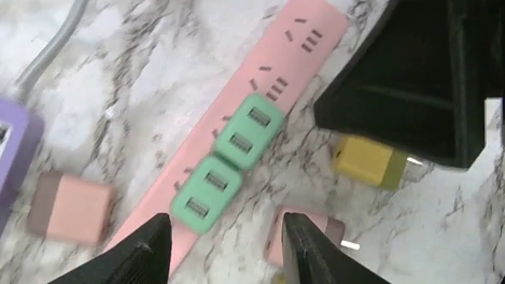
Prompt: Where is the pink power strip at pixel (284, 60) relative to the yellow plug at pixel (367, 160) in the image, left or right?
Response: left

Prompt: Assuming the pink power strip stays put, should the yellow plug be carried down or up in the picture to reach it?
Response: up

